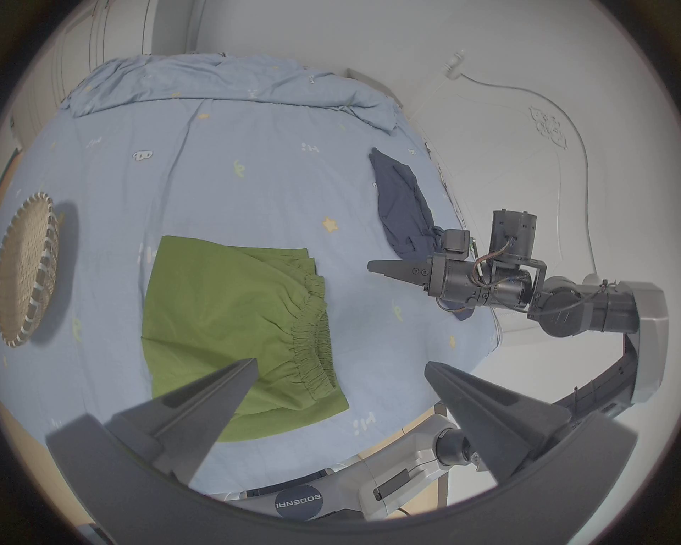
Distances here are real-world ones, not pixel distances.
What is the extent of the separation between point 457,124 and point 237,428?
4.242ft

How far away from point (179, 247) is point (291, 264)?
0.176 metres

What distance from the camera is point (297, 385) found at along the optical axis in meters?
0.213

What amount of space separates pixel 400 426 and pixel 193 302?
437mm

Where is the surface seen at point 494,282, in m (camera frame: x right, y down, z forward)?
(0.178, 0.011, 0.172)

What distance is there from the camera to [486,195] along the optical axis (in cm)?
62.7

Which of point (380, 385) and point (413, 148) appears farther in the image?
point (413, 148)

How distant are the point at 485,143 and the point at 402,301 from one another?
834 mm

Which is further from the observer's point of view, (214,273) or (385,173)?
(385,173)

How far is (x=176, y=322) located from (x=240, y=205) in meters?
0.224

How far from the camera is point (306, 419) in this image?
0.212 m

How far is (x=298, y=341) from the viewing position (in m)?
0.249

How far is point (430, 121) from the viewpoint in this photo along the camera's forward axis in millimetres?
809

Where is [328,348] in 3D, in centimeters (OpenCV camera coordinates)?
(-1.8, 12.1, 27.7)

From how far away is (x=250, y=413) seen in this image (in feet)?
0.593

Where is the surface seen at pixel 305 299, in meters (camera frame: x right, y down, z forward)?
(-0.051, 0.040, 0.267)

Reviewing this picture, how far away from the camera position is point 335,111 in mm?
569

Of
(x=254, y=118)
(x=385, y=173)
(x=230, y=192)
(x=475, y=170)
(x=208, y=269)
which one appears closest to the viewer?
(x=208, y=269)

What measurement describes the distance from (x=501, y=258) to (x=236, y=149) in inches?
20.62

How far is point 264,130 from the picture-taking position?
0.383m

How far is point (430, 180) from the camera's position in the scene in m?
0.709

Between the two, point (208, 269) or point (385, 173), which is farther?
point (385, 173)

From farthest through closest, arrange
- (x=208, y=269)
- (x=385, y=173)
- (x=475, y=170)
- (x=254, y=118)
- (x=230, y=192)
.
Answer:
(x=475, y=170)
(x=385, y=173)
(x=254, y=118)
(x=230, y=192)
(x=208, y=269)
